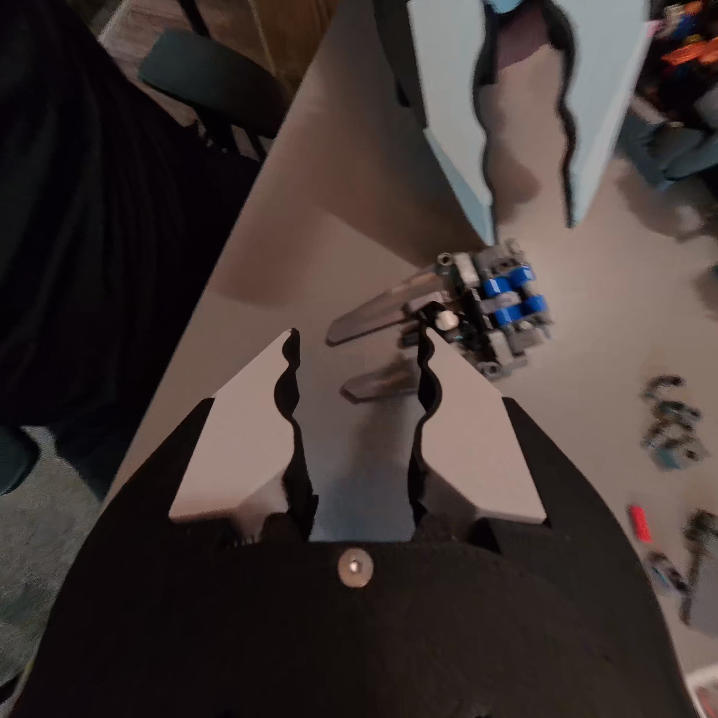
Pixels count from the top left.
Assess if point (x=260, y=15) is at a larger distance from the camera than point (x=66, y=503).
Nope.

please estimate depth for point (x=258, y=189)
203 millimeters.

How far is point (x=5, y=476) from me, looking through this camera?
330 millimeters.

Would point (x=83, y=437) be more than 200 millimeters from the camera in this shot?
Yep.

